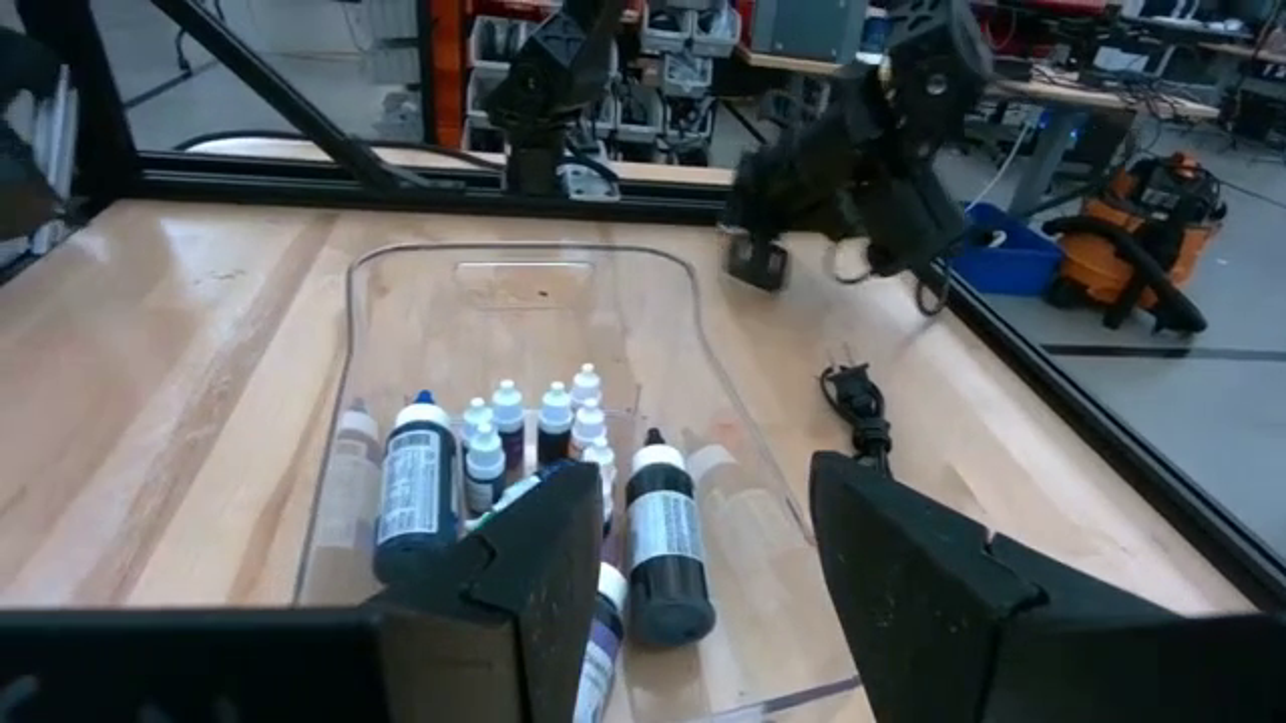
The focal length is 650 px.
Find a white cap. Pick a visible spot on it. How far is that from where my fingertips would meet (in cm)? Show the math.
Where the fingertips would meet: at (708, 479), depth ≈ 10.9 cm
White cap: at (555, 402), depth ≈ 32.6 cm
Forward = object depth − fingertip depth = 32.6 − 10.9 = 21.7 cm
Right of the fingertips ≈ -5.5 cm
Down from the fingertips ≈ -0.1 cm
Distance = √(forward² + right² + down²) = √(21.7² + (-5.5)² + (-0.1)²) = 22.4 cm
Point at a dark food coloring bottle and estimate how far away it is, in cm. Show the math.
Location: (672, 611)
Edges: (630, 538), (700, 535)
Span in pixels = √((700 − 630)² + (538 − 535)²) = 70 px
Physical span ≈ 2.9 cm
Depth = focal length × physical span / span in pixels = 650 × 2.9 / 70 = 26.9 cm
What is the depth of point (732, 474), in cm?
35.2
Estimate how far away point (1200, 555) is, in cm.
35.4
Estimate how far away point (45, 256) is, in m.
0.461
